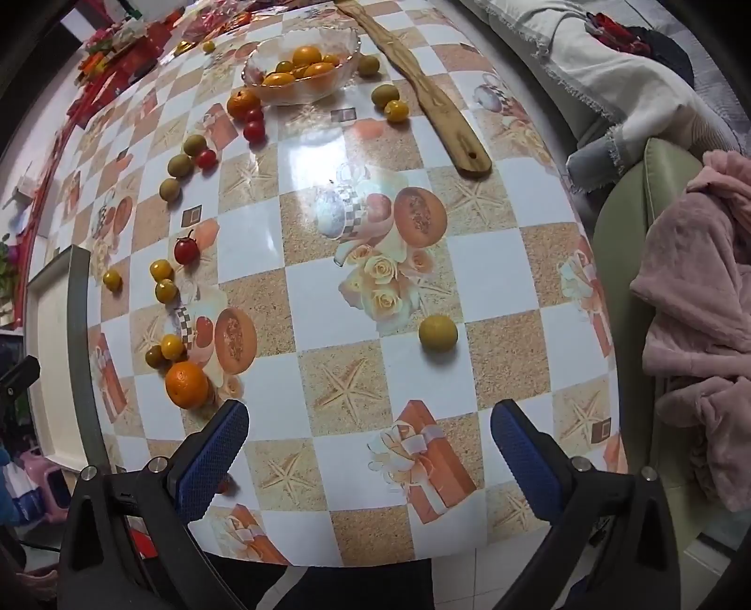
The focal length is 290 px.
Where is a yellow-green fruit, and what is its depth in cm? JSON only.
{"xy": [437, 332], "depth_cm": 18.3}
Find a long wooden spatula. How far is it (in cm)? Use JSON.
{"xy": [425, 92], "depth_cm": 21.4}
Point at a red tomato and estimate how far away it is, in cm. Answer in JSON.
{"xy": [186, 249], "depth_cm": 21.0}
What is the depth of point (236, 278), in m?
0.219
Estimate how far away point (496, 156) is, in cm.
20.6
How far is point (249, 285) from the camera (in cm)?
21.7
